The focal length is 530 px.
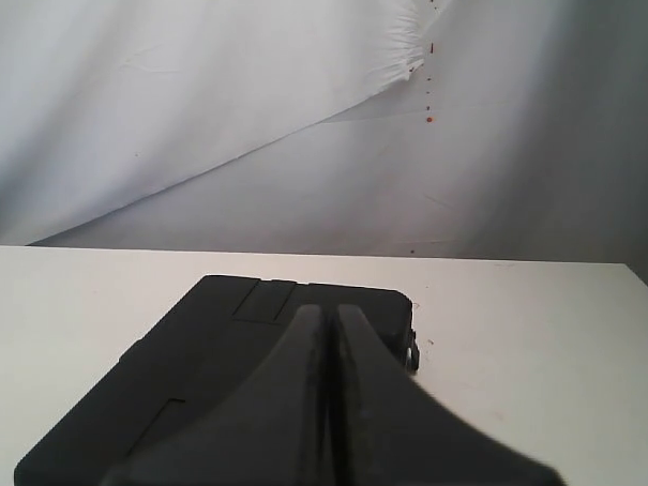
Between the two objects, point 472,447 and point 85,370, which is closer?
point 472,447

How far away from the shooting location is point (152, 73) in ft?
2.914

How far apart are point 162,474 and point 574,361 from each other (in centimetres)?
52.0

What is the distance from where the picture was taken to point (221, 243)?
3.384 ft

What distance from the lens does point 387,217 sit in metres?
0.972

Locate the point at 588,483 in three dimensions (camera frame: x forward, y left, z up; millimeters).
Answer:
(371, -181, -164)

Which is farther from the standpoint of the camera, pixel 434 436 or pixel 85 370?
pixel 85 370

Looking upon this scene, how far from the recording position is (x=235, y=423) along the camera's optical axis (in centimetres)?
7.0

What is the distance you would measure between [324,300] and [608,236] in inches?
26.55

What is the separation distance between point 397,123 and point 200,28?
35.9 centimetres

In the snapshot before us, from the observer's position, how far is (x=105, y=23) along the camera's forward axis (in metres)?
0.857

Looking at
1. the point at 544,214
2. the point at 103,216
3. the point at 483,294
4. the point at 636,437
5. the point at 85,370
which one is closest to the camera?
the point at 636,437

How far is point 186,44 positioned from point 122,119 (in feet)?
0.600

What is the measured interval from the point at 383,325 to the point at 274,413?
388 mm

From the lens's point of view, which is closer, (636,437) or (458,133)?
(636,437)

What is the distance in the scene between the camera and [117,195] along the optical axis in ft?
3.293

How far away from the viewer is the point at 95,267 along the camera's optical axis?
2.288ft

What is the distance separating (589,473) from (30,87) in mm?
977

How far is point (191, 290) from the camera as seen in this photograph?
514 millimetres

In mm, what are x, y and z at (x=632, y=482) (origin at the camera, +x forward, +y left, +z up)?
(372, -212, -164)

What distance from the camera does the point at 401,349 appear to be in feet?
1.454

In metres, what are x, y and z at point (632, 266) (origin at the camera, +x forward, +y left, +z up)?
(0.960, -0.552, -0.041)

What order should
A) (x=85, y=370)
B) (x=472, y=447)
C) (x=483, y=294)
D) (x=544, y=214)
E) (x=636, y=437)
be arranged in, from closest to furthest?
(x=472, y=447) < (x=636, y=437) < (x=85, y=370) < (x=483, y=294) < (x=544, y=214)
